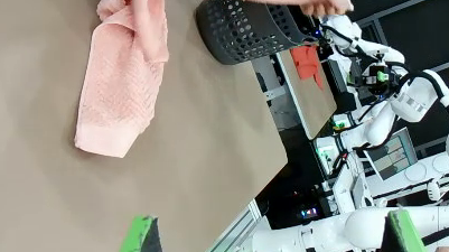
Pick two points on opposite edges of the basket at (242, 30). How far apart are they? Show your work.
Actual span ~ 23.0 cm
Opposite edges: (201, 35), (290, 11)
Span in pixels = sqrt((290 - 201)**2 + (35 - 11)**2) = 92 px
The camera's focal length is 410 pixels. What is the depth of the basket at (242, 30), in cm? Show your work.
Depth = focal length * actual span / span in pixels = 410 * 23.0 / 92 = 102.5 cm
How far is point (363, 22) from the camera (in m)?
4.788
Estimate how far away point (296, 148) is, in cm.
215.1
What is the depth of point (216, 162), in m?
0.849
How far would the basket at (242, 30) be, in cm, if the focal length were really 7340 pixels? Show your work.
Depth = focal length * actual span / span in pixels = 7340 * 23.0 / 92 = 1835.0 cm
